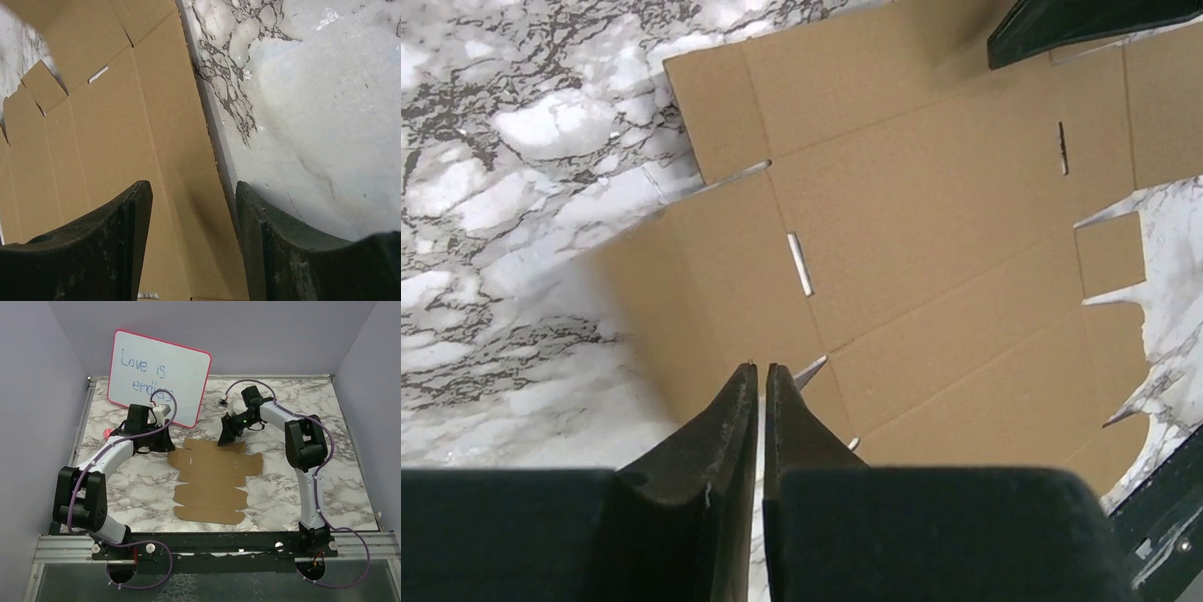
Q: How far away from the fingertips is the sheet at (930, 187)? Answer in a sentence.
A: The straight-line distance between the gripper tips and the sheet at (930, 187) is 16.2 cm.
